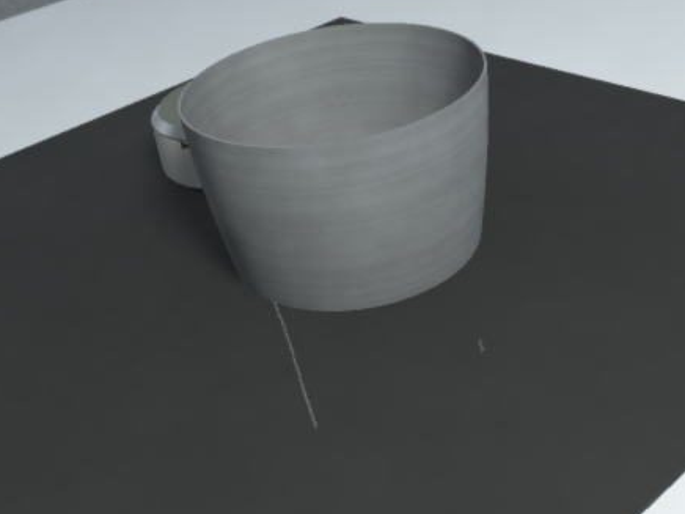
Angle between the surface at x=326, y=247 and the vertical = 7 degrees
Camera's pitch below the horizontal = 32 degrees
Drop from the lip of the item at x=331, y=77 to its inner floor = 0.07 m
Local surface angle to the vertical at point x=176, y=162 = 1 degree
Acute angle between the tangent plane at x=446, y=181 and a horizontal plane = 84 degrees
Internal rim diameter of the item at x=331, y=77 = 0.12 m
